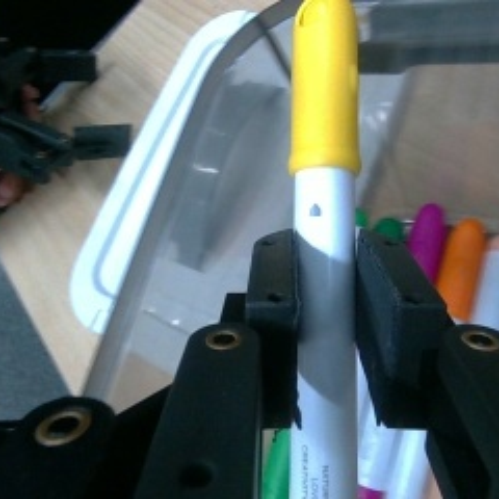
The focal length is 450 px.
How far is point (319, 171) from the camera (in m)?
0.094
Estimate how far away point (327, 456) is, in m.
0.086
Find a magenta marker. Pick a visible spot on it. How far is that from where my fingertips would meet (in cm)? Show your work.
Where the fingertips would meet: pixel (315, 275), depth ≈ 11.2 cm
Magenta marker: pixel (425, 242), depth ≈ 20.6 cm
Ahead = object depth - fingertip depth = 20.6 - 11.2 = 9.4 cm
Right of the fingertips ≈ 5.7 cm
Down from the fingertips ≈ -1.0 cm
Total distance = √(ahead² + right² + down²) = √(9.4² + 5.7² + (-1.0)²) = 11.0 cm
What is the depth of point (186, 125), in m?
0.147
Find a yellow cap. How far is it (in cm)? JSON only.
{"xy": [325, 146], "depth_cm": 9.3}
